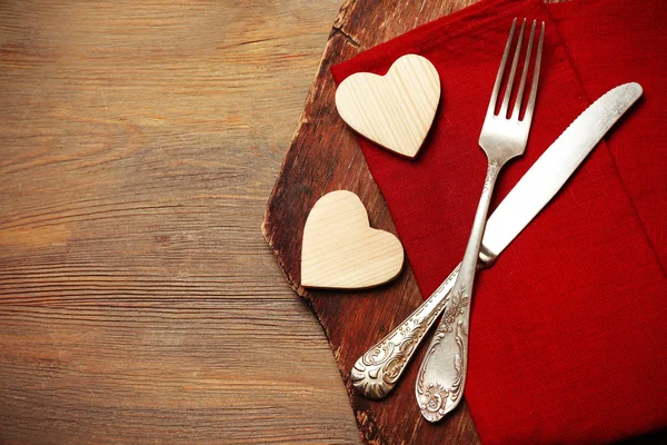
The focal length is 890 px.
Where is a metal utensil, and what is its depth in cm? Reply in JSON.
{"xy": [456, 316], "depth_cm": 43.0}
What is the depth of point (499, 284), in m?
0.433
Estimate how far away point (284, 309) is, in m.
0.482
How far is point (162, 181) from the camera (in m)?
0.511
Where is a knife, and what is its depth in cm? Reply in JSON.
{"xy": [494, 243], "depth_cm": 43.2}
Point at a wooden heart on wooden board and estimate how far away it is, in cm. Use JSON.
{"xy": [392, 104], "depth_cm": 45.4}
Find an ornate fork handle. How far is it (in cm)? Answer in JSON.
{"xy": [455, 325], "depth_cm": 43.0}
